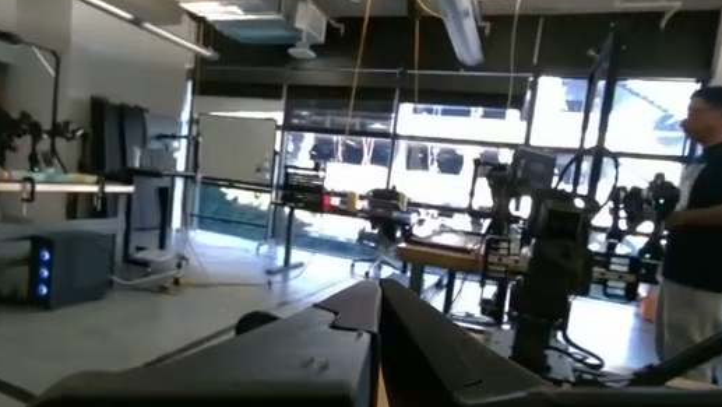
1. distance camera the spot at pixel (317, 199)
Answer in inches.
169.1 inches
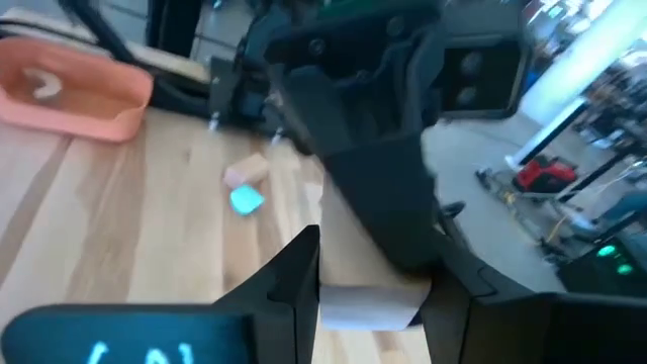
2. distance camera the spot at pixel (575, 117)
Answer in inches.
121.0 inches
